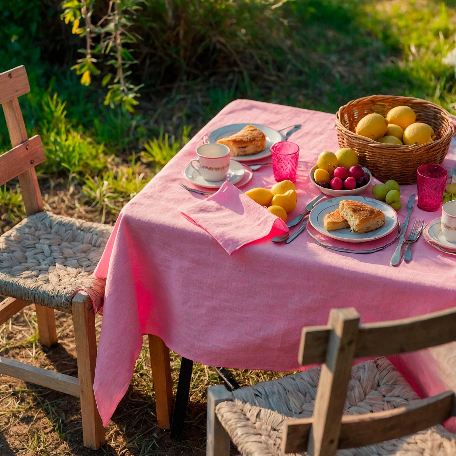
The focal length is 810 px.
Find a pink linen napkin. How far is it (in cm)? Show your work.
Pixel: (234, 219)
Edge pixels: (183, 210), (287, 231)
Apparent size = √((287 − 183)² + (231 − 210)²) = 106 px
Real size ≈ 26.5 cm
Depth = focal length × real size / apparent size = 810 × 26.5 / 106 = 202.5 cm
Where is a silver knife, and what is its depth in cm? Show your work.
Pixel: (403, 233)
Edge pixels: (394, 265), (414, 193)
Apparent size = √((414 − 394)² + (265 − 193)²) = 75 px
Real size ≈ 18.0 cm
Depth = focal length × real size / apparent size = 810 × 18.0 / 75 = 194.4 cm
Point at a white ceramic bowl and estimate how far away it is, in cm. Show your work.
Pixel: (339, 192)
Edge pixels: (310, 181), (366, 187)
Apparent size = √((366 − 310)² + (187 − 181)²) = 56 px
Real size ≈ 14.9 cm
Depth = focal length × real size / apparent size = 810 × 14.9 / 56 = 215.5 cm
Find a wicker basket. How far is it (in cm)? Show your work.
Pixel: (394, 153)
Edge pixels: (336, 128), (448, 146)
Apparent size = √((448 − 336)² + (146 − 128)²) = 113 px
Real size ≈ 30.8 cm
Depth = focal length × real size / apparent size = 810 × 30.8 / 113 = 220.8 cm
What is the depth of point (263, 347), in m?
2.063
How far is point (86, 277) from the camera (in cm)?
234.8
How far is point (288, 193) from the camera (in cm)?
208.5
